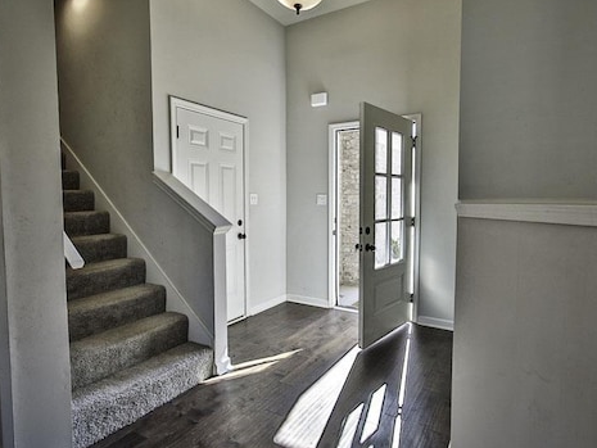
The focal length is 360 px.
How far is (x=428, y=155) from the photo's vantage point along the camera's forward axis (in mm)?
3488

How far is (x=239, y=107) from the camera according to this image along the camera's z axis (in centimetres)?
377

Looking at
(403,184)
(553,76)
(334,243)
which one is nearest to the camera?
(553,76)

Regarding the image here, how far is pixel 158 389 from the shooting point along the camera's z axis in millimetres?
2335

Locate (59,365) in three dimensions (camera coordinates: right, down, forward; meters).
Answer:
(-1.10, 0.65, 1.73)

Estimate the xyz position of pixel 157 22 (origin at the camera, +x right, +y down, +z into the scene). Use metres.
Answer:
(-1.14, -1.65, 2.98)

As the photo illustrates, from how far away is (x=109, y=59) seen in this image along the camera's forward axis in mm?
3271

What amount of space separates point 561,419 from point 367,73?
3515mm

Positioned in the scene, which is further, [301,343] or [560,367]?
[301,343]

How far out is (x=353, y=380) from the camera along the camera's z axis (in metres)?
2.60

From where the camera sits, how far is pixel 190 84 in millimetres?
3264

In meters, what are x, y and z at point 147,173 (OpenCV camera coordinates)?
(-1.26, -0.42, 3.08)

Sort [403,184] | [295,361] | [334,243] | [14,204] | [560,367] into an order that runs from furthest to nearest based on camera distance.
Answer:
[334,243] → [403,184] → [295,361] → [14,204] → [560,367]

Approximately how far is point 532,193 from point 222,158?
2.85 m

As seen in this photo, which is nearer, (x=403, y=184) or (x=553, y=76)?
(x=553, y=76)

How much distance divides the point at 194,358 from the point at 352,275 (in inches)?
138

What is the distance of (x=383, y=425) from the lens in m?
2.07

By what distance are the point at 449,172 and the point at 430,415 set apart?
2188 millimetres

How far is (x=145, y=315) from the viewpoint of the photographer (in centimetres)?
285

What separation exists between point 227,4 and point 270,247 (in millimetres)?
2582

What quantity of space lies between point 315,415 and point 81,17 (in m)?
4.01

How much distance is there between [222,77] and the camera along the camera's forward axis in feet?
11.7

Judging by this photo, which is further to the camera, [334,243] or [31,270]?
[334,243]
